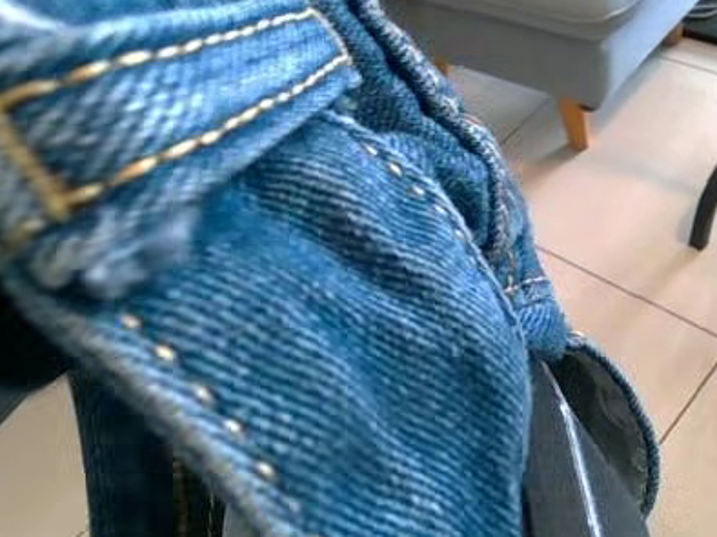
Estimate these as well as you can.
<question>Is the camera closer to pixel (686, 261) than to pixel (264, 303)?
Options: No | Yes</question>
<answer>No</answer>
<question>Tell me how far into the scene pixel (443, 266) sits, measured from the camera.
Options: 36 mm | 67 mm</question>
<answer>67 mm</answer>
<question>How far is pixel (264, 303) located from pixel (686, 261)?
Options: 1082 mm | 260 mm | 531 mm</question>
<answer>1082 mm</answer>
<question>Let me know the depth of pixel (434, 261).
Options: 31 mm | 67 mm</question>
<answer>67 mm</answer>
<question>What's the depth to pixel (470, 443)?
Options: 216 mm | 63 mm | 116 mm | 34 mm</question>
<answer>63 mm</answer>
